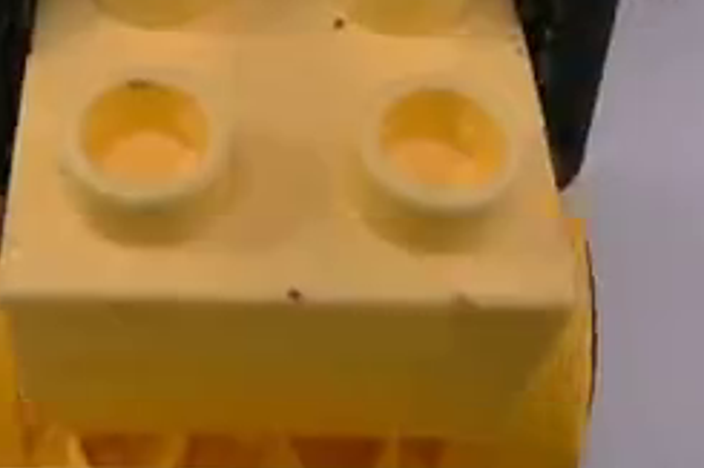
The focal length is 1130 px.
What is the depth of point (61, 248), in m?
0.063
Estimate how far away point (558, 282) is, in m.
0.063
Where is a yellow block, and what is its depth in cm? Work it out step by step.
Pixel: (285, 219)
Edge pixels: (18, 145), (547, 157)
Size in pixels = sqrt((547 - 18)**2 + (157 - 145)**2) = 529 px
True size ~ 3.1 cm
Depth = focal length * true size / size in pixels = 1130 * 3.1 / 529 = 6.6 cm
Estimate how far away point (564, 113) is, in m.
0.076
